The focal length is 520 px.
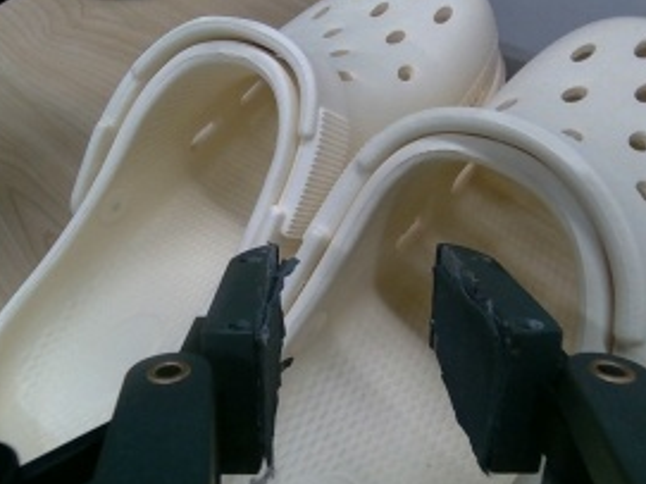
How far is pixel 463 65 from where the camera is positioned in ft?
0.673

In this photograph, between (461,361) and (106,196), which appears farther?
(106,196)

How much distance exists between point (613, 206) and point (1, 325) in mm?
195

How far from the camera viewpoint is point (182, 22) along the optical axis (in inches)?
14.04

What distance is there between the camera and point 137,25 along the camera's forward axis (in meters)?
0.365

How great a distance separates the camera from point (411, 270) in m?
0.200

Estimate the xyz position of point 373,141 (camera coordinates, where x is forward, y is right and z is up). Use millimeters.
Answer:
(132, 13, 25)

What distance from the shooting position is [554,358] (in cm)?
7.2

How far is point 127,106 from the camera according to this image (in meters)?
0.191

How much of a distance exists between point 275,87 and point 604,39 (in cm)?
11.5

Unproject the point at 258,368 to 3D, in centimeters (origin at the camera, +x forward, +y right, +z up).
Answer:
(7.4, -0.9, -1.8)

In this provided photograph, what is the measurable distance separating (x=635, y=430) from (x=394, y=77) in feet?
0.509

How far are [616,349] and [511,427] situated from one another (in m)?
0.050

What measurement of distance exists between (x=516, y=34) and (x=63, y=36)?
310 millimetres

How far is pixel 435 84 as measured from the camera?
7.84 inches

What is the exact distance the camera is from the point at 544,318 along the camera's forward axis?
0.248 ft

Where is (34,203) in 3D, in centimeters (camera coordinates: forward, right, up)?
(28.1, -15.8, 2.1)

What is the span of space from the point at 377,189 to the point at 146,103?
10.1cm

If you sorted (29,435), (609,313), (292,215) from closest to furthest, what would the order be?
1. (609,313)
2. (292,215)
3. (29,435)

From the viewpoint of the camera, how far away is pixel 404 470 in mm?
171

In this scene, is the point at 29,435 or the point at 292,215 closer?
the point at 292,215

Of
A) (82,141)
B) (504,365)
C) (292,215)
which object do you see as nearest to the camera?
(504,365)

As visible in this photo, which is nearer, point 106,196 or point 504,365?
point 504,365
